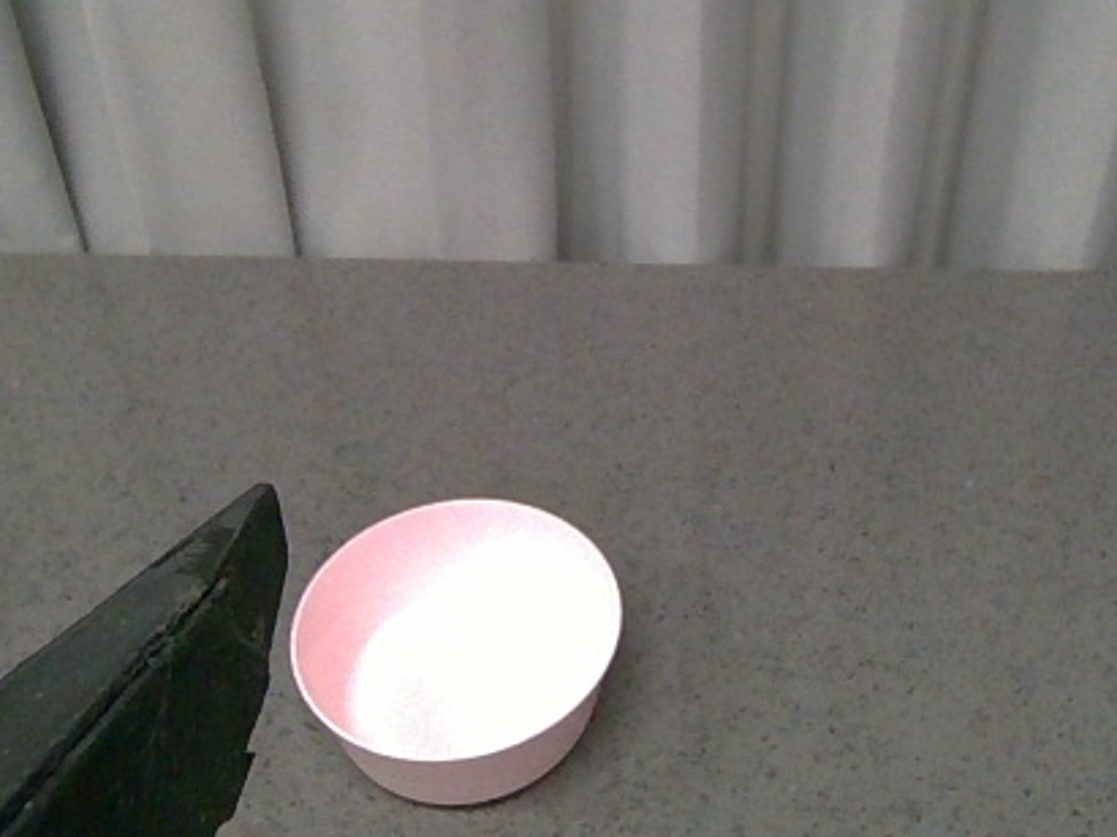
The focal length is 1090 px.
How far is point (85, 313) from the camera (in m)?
0.664
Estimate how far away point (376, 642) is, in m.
0.435
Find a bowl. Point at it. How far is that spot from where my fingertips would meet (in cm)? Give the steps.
Where the fingertips would meet: pixel (703, 511), depth ≈ 10.0 cm
Bowl: pixel (485, 759), depth ≈ 35.7 cm
Ahead = object depth − fingertip depth = 35.7 − 10.0 = 25.7 cm
Right of the fingertips ≈ -5.2 cm
Down from the fingertips ≈ 14.0 cm
Straight-line distance = √(ahead² + right² + down²) = √(25.7² + (-5.2)² + 14.0²) = 29.7 cm
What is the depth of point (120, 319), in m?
0.658
